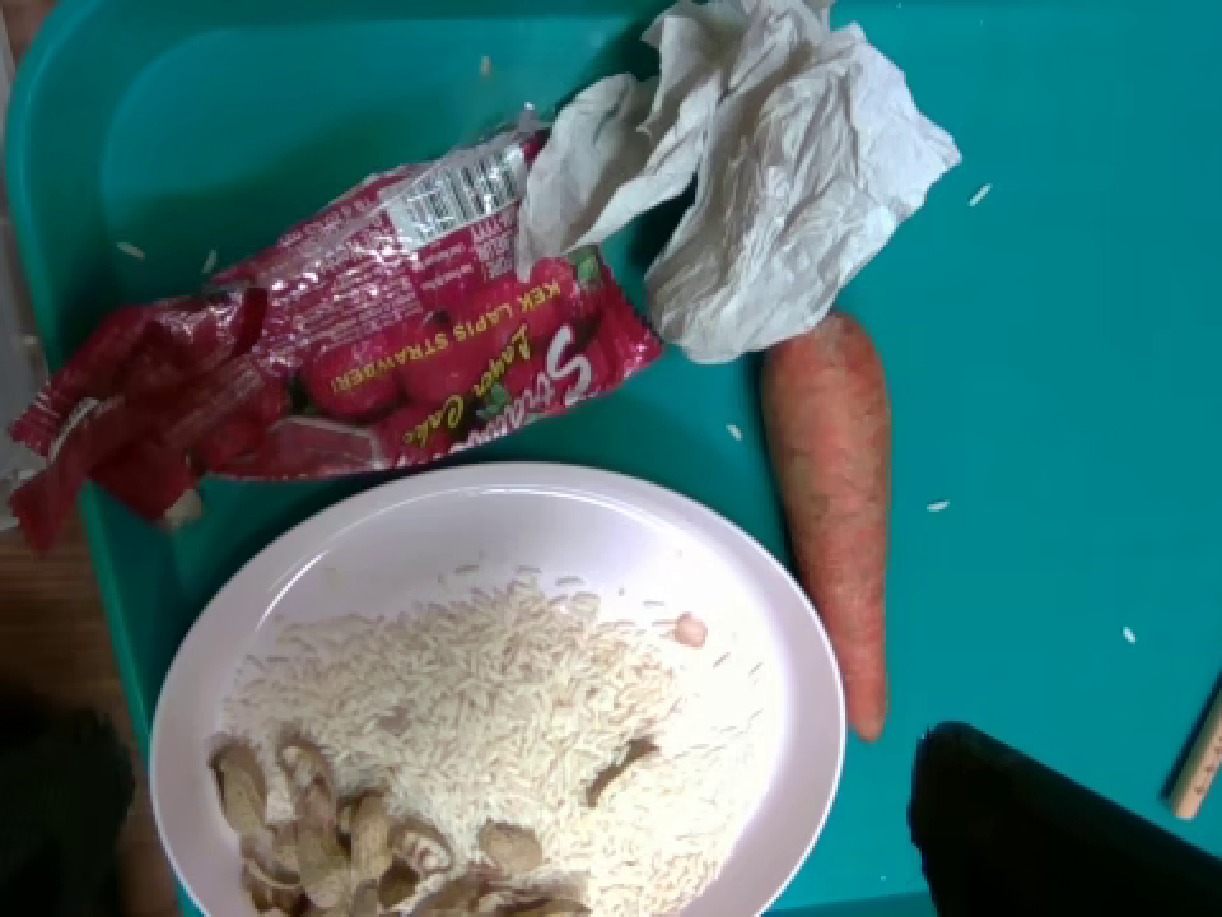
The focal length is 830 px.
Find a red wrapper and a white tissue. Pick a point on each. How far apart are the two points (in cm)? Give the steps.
Red wrapper: pixel (370, 352), depth ~ 18.2 cm
White tissue: pixel (777, 113), depth ~ 13.9 cm
Gap across the image ~ 8.4 cm
Depth gap = 18.2 - 13.9 = 4.3 cm
Straight-line distance = sqrt(gap across the image**2 + depth gap**2) = sqrt(8.4**2 + 4.3**2) = 9.4 cm
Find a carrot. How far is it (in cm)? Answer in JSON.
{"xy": [821, 368], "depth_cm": 18.9}
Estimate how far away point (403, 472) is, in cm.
21.0
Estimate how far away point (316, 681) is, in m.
0.223
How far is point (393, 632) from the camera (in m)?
0.220
